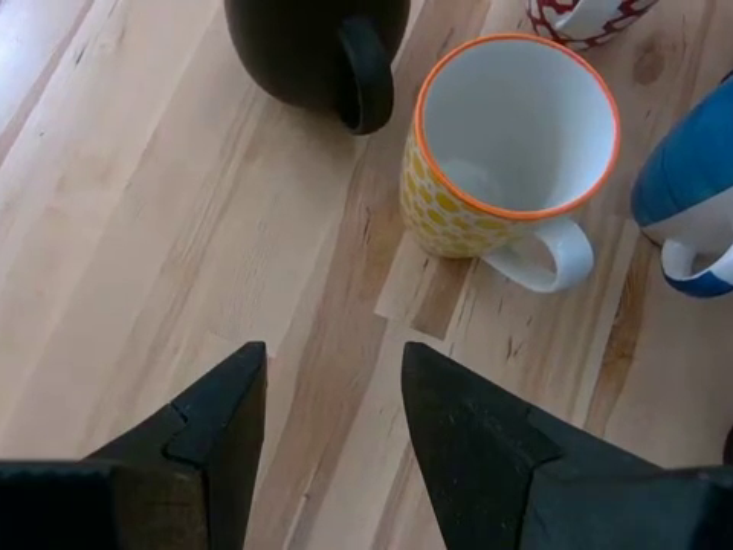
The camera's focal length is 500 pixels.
<question>Figure out the distance from the fingertips to the yellow-dotted mug located at <512, 147>. I need it in mm.</question>
<answer>214 millimeters</answer>
<question>Estimate the camera's range to the red-and-white patterned mug located at <579, 23>. I need it in mm.</question>
<answer>276 millimeters</answer>
<question>How far away from the viewer does the blue mug located at <709, 182> sit? I need it in mm.</question>
<answer>226 millimeters</answer>
<question>You're trying to reach the red-and-white patterned mug located at <579, 23>. Move left or right?</question>
<answer>right</answer>
<question>Estimate the sideways and vertical offset of the blue mug located at <709, 182> from the gripper's line of sight. I need it in mm.</question>
<answer>right: 181 millimeters / up: 20 millimeters</answer>
